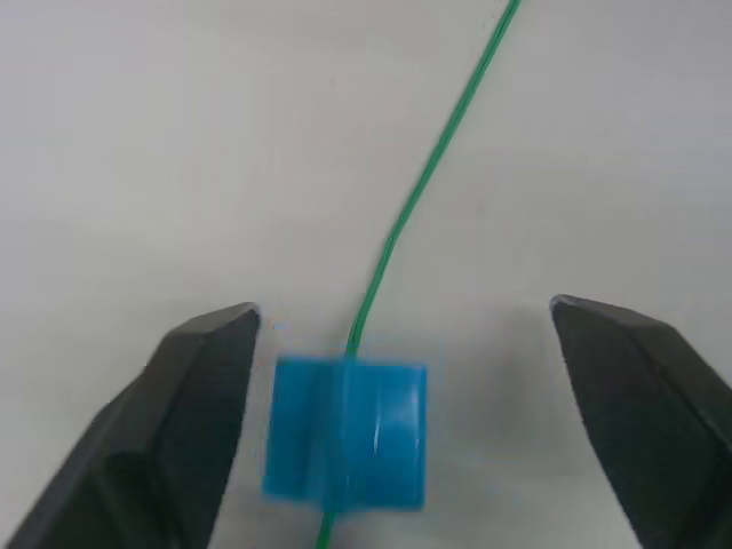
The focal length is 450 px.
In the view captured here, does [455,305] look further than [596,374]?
Yes

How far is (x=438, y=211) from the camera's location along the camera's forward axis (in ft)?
0.410

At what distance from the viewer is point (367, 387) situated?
3.53 inches

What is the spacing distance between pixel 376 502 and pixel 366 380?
2.2 centimetres

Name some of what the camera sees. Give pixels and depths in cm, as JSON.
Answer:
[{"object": "blue block", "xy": [347, 430], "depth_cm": 8.8}]

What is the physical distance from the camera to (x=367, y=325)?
0.380 ft

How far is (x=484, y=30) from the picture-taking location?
0.472 feet

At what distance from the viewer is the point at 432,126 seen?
13.4 centimetres

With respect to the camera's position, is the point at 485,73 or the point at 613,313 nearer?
the point at 613,313

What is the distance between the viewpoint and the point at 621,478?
74mm

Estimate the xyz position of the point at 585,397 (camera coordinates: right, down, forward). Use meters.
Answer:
(0.042, 0.024, 0.086)

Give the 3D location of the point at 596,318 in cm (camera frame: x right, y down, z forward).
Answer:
(4.2, 0.8, 8.2)

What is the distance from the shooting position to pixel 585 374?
3.40 inches

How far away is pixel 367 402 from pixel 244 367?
0.025 metres

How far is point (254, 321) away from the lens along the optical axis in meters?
0.090

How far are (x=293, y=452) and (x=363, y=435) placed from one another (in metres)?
0.016
